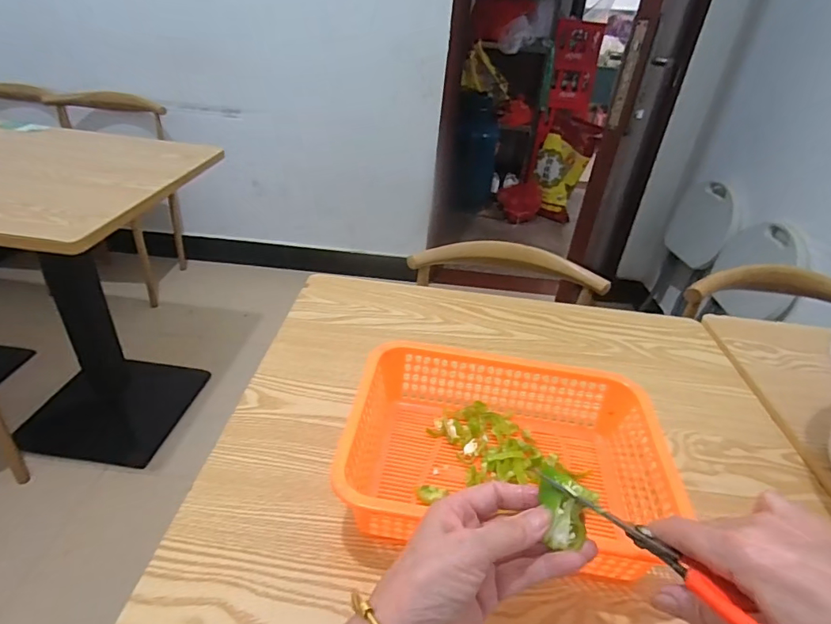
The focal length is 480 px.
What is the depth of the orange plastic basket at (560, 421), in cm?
45.2
